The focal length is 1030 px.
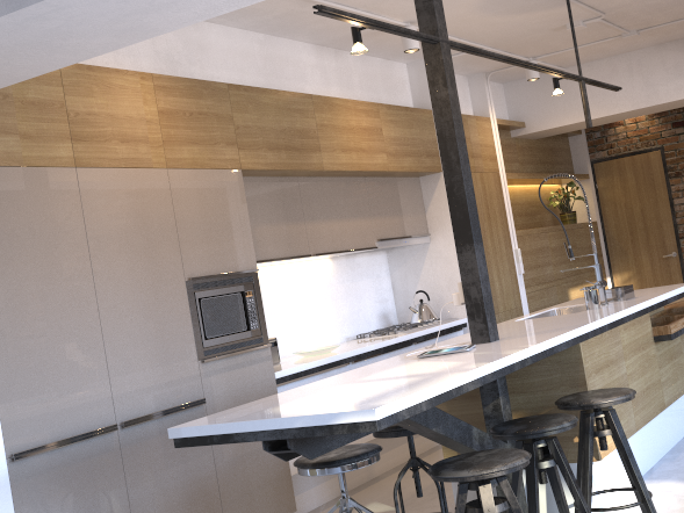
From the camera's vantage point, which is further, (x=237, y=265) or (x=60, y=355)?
(x=237, y=265)

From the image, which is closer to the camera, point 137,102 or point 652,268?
point 137,102

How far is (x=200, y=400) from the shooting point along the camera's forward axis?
5062 mm

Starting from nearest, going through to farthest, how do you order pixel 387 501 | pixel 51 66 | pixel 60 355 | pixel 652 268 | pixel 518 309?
pixel 51 66, pixel 60 355, pixel 387 501, pixel 518 309, pixel 652 268

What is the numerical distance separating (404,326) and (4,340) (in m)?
3.72

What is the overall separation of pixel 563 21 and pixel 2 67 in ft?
15.0

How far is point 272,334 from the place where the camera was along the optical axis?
6681 mm

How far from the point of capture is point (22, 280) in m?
4.30

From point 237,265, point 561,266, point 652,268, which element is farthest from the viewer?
point 652,268

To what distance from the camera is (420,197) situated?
7.86m

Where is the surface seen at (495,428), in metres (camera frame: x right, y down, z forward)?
(0.60, 0.68, 4.02)

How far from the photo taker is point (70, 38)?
3.51 metres

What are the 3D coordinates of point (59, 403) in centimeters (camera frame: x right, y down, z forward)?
(-117, 61, 437)

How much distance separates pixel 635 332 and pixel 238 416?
2734 millimetres

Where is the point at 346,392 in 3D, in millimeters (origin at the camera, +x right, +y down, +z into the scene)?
(18, 482, 3648)

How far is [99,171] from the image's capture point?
4.76 m

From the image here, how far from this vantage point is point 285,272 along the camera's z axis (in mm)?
6903

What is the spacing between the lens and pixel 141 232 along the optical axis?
4929 mm

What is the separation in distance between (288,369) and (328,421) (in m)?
2.60

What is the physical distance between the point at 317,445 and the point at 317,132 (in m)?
3.27

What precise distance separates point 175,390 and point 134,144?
1190mm

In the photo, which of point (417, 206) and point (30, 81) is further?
point (417, 206)

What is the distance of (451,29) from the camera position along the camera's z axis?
696 centimetres
